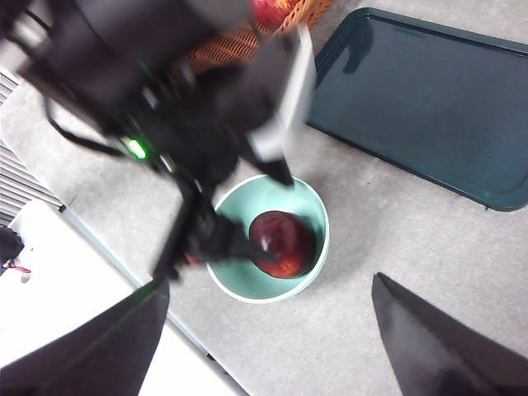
Q: Measured perpendicular to the gripper's pointing axis, is the teal bowl located at (259,194) more than 3 cm away? Format: JSON
A: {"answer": true}
Q: For the dark tray located at (427,96) to reach the location of the teal bowl located at (259,194), what distances along the camera's left/right, up/down and forward/back are needed? Use cm. Positive means right and up and forward. Format: JSON
A: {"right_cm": -17.0, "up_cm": -9.9, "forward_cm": -0.1}
Q: The basket located at (235,45) doesn't move. Which direction in the frame, up or down, does the teal bowl located at (259,194) have to travel to reach it? Format: JSON
A: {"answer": "up"}
